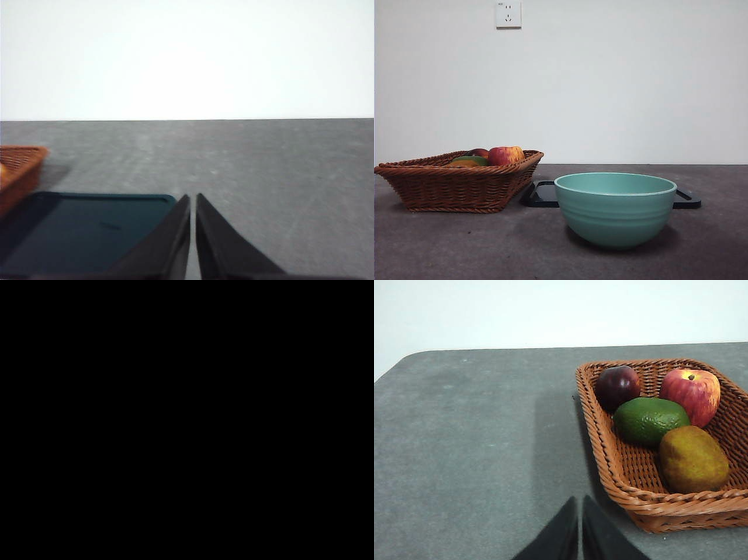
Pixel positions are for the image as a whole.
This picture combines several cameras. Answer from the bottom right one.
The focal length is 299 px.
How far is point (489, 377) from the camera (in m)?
0.545
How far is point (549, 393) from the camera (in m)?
0.491
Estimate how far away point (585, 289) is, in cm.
64.8
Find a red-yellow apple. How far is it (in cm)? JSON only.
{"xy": [691, 393], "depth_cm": 34.1}
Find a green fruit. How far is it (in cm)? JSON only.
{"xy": [651, 418], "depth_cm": 31.5}
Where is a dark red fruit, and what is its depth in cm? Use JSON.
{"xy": [617, 386], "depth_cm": 38.1}
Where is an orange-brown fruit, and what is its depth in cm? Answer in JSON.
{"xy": [692, 459], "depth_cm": 26.1}
